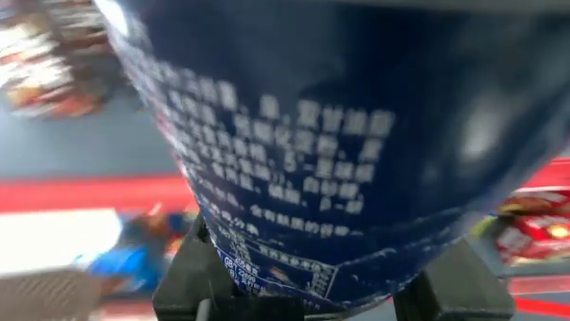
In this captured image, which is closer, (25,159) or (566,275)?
(25,159)

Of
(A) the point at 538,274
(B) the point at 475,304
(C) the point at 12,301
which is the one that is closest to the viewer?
(B) the point at 475,304

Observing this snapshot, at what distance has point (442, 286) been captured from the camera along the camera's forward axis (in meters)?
0.072

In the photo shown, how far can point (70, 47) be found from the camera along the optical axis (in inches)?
12.86

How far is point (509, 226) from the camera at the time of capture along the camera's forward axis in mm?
699

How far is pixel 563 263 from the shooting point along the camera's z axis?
0.675 m

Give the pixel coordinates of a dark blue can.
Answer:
[344, 134]

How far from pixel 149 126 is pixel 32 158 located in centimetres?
12.1

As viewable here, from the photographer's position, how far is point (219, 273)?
81 mm

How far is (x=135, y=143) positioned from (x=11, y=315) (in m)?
0.216

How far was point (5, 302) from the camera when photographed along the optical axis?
31.4 centimetres

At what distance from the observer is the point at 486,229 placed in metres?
0.701

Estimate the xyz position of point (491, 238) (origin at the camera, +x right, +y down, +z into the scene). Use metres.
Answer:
(0.462, 0.175, 0.692)

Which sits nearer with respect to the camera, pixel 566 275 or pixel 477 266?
pixel 477 266

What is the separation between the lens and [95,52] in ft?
1.195

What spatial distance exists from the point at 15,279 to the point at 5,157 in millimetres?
127

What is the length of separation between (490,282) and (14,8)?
16.12 inches

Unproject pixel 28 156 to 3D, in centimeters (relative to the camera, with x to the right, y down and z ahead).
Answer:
(-27.3, -0.4, 33.2)
